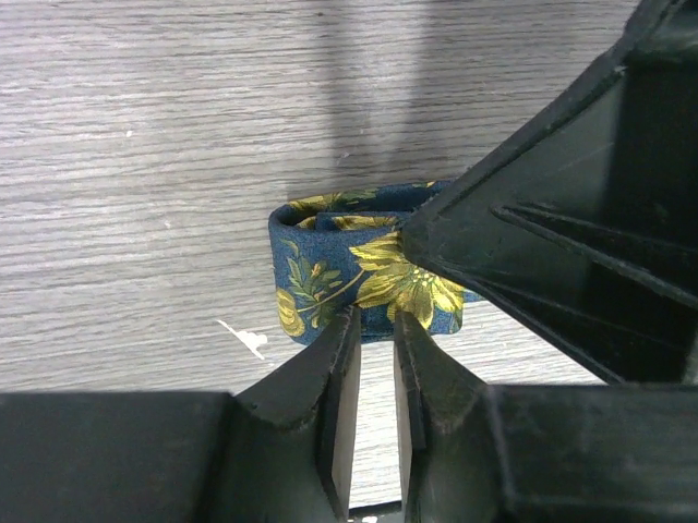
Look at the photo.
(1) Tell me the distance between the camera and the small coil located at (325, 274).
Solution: Approximately 13.6 centimetres.
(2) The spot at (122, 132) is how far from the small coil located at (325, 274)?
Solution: That's roughly 7.8 centimetres.
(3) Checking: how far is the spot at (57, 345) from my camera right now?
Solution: 17.6 centimetres.
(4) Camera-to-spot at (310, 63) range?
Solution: 14.8 centimetres.
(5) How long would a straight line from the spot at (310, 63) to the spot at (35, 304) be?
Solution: That's roughly 12.5 centimetres.
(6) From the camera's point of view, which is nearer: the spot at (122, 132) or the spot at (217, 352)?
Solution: the spot at (122, 132)
